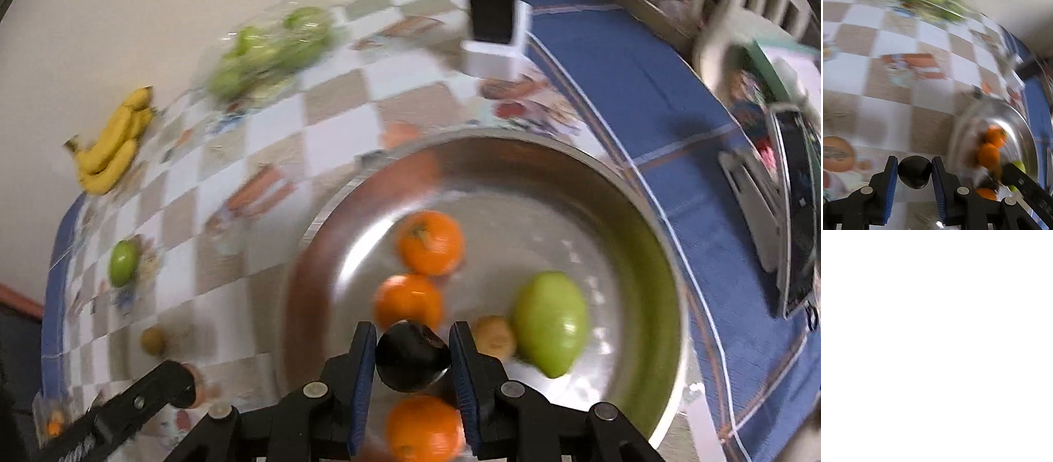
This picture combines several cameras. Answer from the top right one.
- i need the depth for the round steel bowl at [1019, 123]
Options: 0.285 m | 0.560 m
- 0.285 m
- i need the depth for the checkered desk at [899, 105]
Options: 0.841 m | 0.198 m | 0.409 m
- 0.198 m
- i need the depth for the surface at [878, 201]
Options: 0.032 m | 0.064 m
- 0.064 m
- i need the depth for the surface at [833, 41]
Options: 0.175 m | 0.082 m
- 0.175 m
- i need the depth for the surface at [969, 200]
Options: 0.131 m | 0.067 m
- 0.067 m
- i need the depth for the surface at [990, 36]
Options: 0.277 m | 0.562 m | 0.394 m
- 0.394 m
